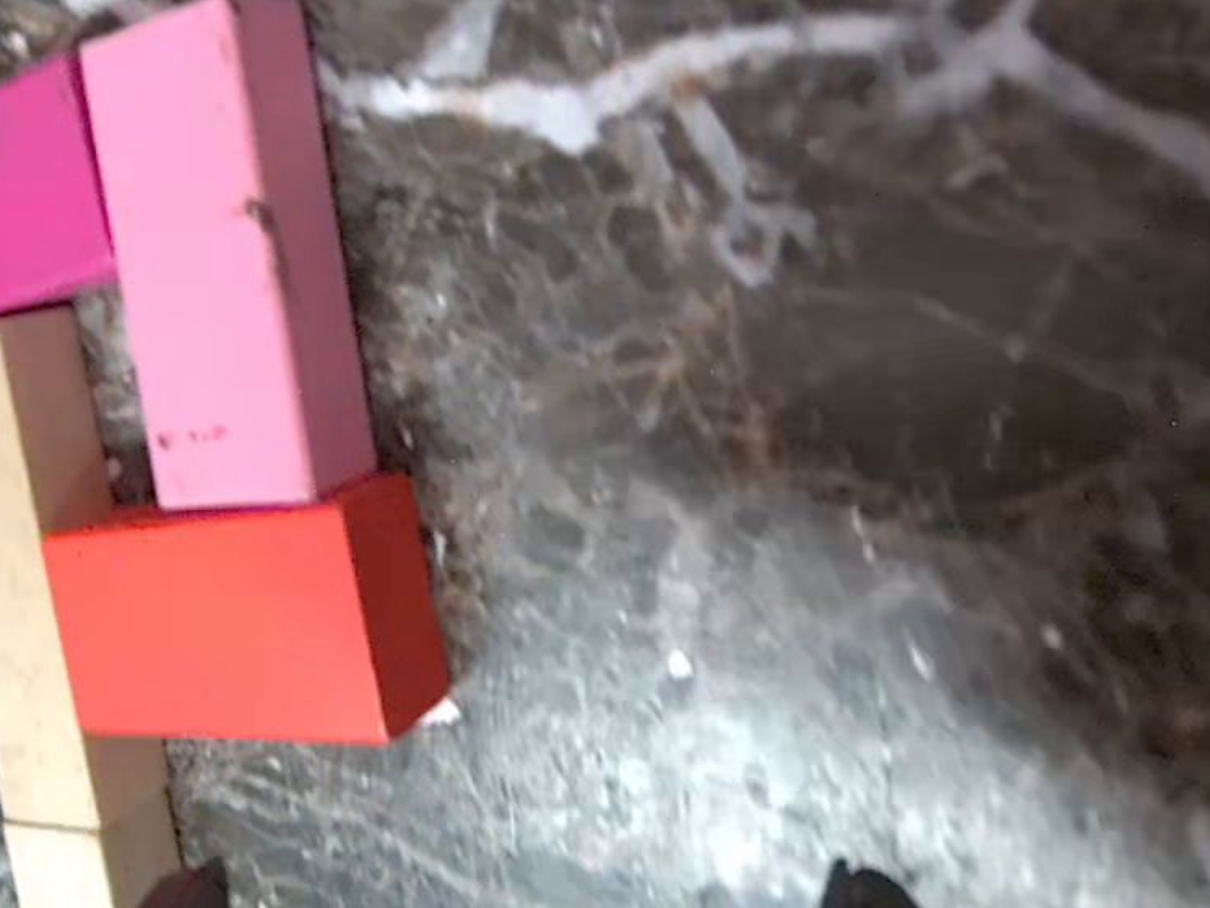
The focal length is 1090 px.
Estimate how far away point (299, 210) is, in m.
0.140
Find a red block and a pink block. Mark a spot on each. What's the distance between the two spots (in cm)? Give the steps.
Red block: at (249, 619), depth ~ 14.5 cm
Pink block: at (205, 91), depth ~ 13.8 cm
Difference in the image plane ~ 6.4 cm
Depth difference = 14.5 - 13.8 = 0.7 cm
Distance = sqrt(difference in the image plane**2 + depth difference**2) = sqrt(6.4**2 + 0.7**2) = 6.4 cm
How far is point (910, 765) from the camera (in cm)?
11.9
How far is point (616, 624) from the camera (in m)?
0.135
